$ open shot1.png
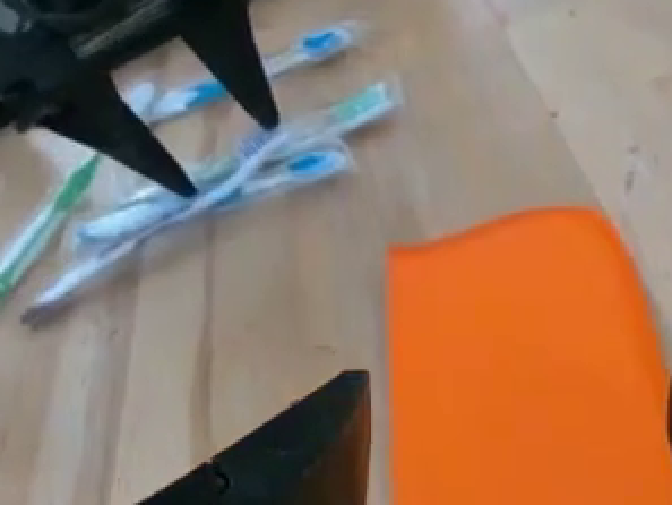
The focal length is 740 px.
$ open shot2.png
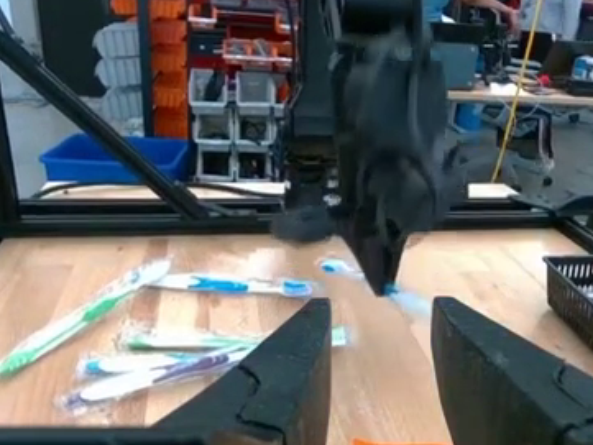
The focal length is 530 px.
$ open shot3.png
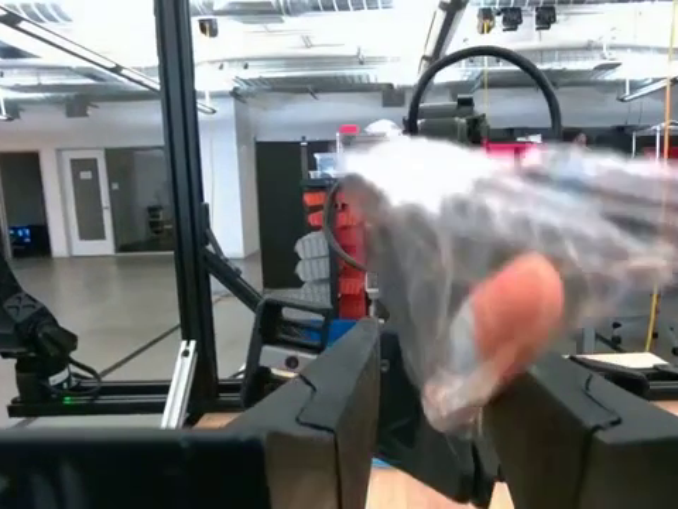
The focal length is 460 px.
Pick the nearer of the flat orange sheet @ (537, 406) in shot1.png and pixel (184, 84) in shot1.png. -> the flat orange sheet @ (537, 406) in shot1.png
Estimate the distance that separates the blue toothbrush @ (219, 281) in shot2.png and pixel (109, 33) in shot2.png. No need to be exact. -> 229 cm
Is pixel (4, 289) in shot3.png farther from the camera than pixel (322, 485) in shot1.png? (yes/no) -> yes
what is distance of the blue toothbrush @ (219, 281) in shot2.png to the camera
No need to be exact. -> 55 cm
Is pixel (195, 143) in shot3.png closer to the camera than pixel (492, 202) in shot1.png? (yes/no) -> no
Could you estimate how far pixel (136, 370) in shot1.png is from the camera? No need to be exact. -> 37 cm
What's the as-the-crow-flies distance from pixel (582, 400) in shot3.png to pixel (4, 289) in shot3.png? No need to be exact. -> 76 cm
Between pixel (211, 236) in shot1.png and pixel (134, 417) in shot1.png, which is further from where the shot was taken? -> pixel (211, 236) in shot1.png
